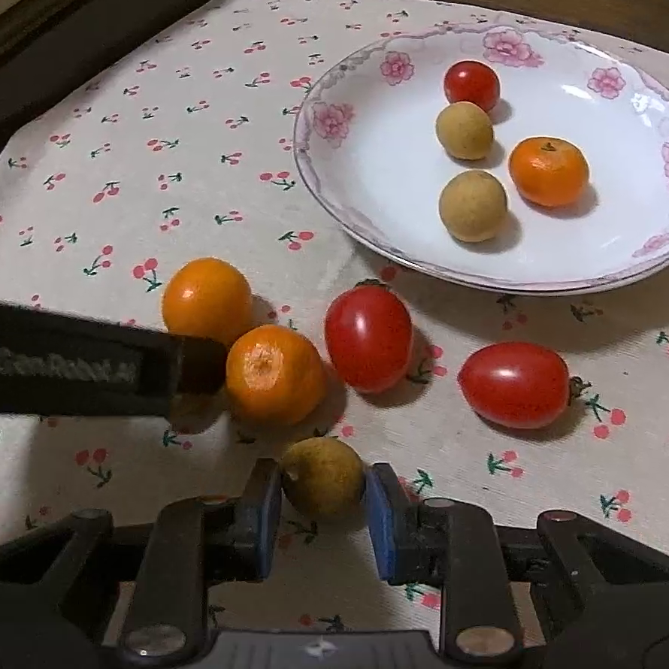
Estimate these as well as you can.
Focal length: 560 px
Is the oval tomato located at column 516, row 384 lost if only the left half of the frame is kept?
Yes.

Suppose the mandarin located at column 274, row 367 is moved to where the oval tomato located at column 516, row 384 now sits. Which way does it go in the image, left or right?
Right.

